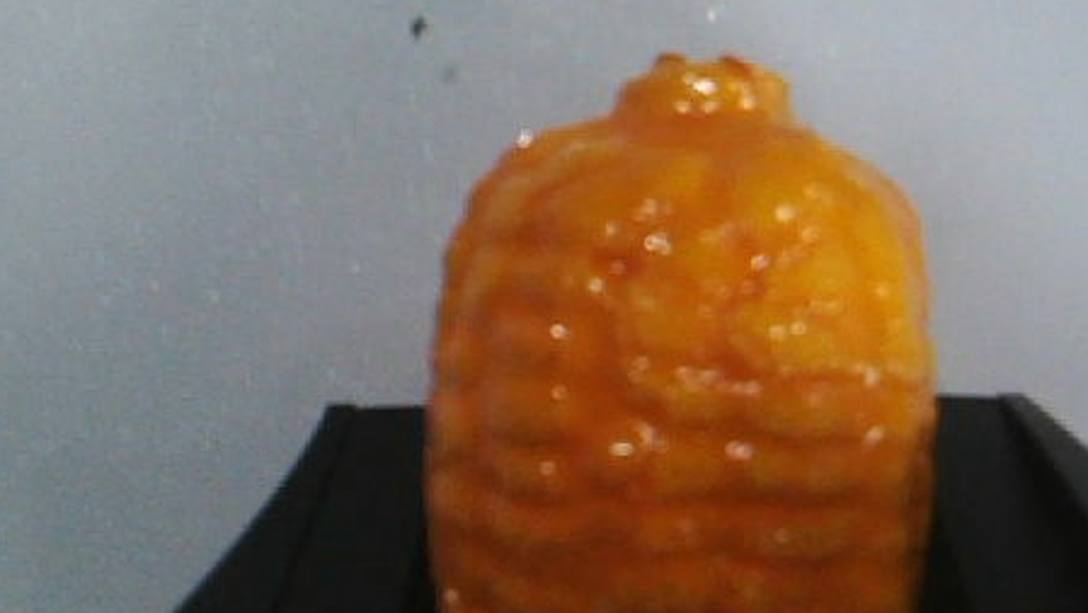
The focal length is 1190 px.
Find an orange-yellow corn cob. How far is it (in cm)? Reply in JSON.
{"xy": [684, 398], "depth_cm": 8.4}
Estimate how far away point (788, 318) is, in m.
0.085
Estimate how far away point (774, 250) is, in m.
0.087
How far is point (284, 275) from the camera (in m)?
0.141
